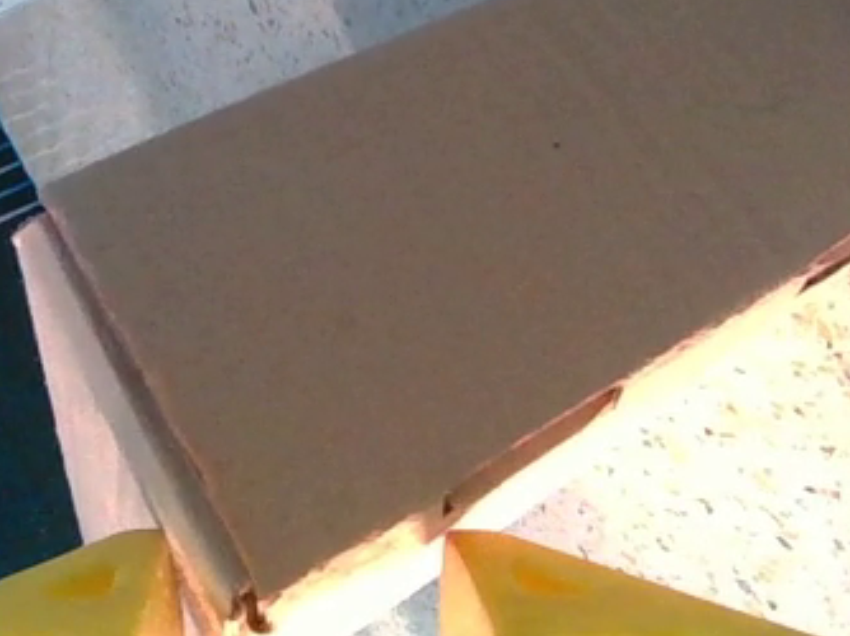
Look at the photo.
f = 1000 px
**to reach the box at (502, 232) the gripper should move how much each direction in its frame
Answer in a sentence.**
The move is 0.017 m to the right, 0.031 m up and 0.012 m forward.

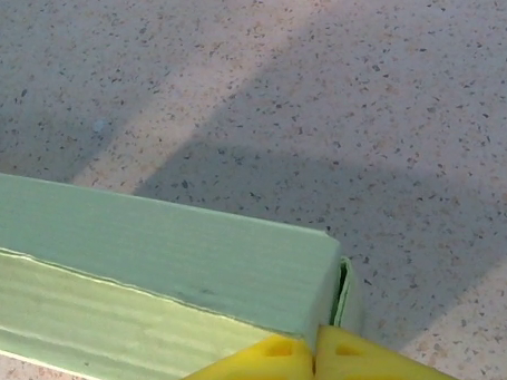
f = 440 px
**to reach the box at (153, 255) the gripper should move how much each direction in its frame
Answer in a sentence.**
The move is 0.037 m to the left, 0.016 m up and 0.013 m forward.

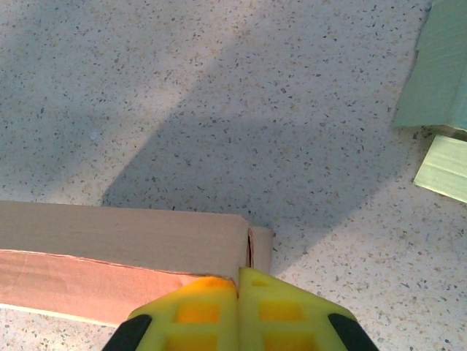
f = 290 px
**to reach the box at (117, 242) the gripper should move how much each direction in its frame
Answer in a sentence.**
The move is 0.045 m to the left, 0.004 m up and 0.016 m forward.

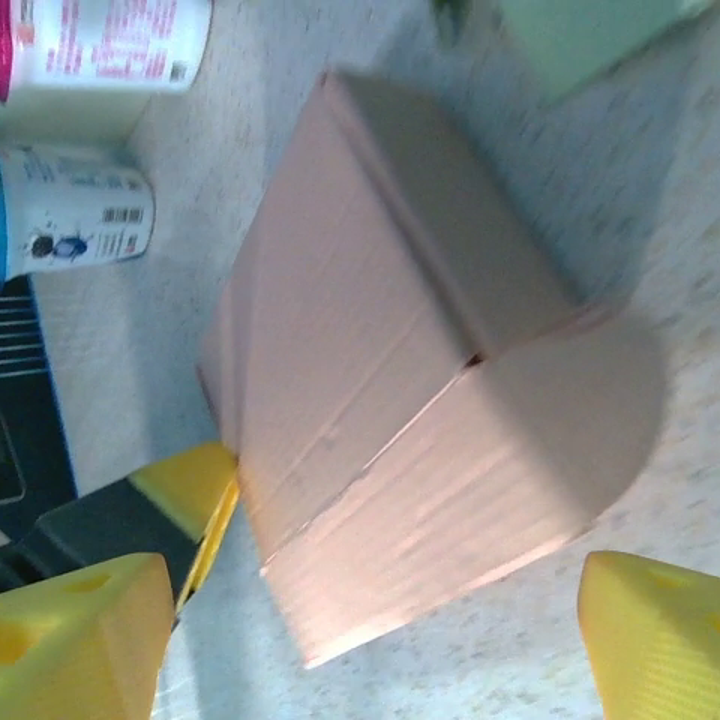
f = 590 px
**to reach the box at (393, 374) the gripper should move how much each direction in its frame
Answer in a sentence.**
The move is 0.005 m to the right, 0.006 m up and 0.062 m forward.

